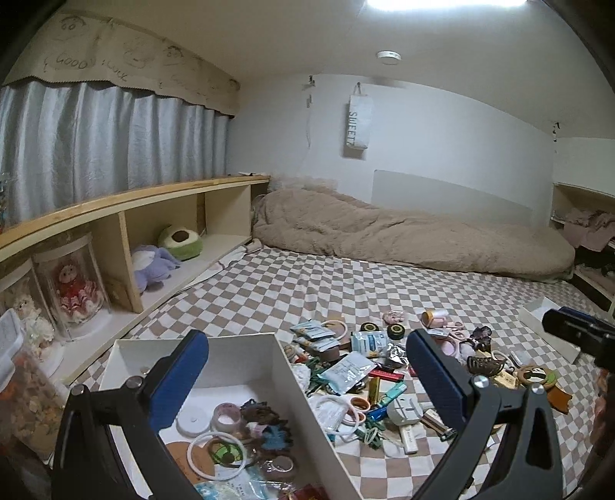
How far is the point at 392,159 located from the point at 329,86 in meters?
0.553

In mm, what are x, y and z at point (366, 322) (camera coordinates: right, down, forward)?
(164, 155, 597)

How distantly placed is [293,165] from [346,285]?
2.654 feet

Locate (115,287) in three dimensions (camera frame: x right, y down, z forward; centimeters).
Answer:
(-46.5, 5.7, 44.0)

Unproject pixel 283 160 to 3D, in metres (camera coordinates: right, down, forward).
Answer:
(-0.122, -0.596, 1.261)

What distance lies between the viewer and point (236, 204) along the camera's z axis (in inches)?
41.12

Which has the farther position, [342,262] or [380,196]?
[380,196]

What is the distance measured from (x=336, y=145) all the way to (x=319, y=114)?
210 millimetres

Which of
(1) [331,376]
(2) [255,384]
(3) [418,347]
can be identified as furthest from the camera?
(1) [331,376]

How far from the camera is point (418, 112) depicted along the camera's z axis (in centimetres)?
100.9

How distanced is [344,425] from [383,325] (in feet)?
1.093

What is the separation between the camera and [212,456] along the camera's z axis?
0.724ft

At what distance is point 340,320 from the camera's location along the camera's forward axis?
0.620 m

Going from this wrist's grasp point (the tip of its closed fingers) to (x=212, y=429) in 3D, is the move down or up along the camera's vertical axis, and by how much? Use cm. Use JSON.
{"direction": "down", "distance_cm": 21.0}

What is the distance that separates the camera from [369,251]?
1.015m

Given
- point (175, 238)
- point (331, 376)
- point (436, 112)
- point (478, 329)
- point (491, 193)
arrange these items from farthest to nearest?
point (491, 193), point (436, 112), point (175, 238), point (478, 329), point (331, 376)

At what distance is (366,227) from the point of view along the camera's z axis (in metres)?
1.061

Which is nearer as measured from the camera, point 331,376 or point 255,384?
point 255,384

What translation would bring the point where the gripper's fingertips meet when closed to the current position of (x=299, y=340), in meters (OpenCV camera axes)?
(-0.012, 0.139, 0.389)

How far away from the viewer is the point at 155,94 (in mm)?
604

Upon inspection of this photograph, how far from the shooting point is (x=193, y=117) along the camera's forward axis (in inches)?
34.83

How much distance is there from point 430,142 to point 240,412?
1427 millimetres

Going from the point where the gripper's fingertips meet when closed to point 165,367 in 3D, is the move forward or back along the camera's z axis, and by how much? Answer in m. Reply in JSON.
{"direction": "back", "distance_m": 0.056}

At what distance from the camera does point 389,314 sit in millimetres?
628

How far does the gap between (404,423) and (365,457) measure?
0.088 m

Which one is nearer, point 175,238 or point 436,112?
point 175,238

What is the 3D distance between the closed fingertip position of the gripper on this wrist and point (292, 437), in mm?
242
